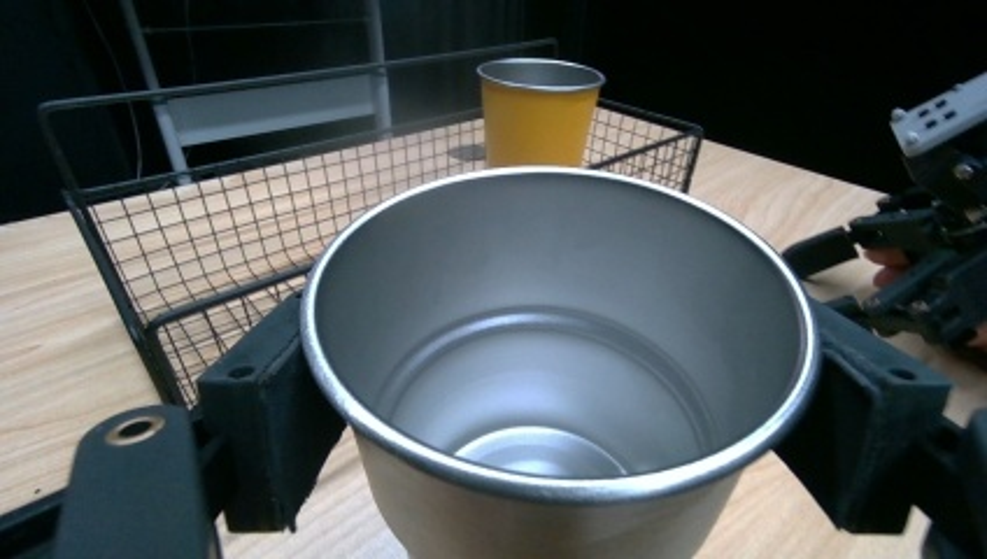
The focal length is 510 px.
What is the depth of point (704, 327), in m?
0.095
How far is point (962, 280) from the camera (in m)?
0.227
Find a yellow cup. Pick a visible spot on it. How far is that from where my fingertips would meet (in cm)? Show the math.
Where the fingertips would meet: at (536, 313), depth ≈ 11.4 cm
Yellow cup: at (538, 92), depth ≈ 30.4 cm
Ahead = object depth - fingertip depth = 30.4 - 11.4 = 19.0 cm
Right of the fingertips ≈ 1.8 cm
Down from the fingertips ≈ -12.1 cm
Straight-line distance = √(ahead² + right² + down²) = √(19.0² + 1.8² + (-12.1)²) = 22.6 cm
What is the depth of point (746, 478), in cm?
21.9
